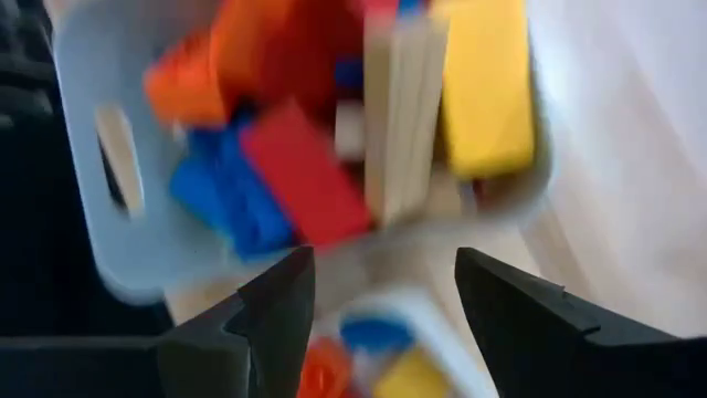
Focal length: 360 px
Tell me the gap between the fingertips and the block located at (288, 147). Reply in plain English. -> Distance from the fingertips to the block located at (288, 147): 0.065 m.
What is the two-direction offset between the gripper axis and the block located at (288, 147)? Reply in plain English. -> It's 0.039 m left and 0.025 m up in the gripper's frame.
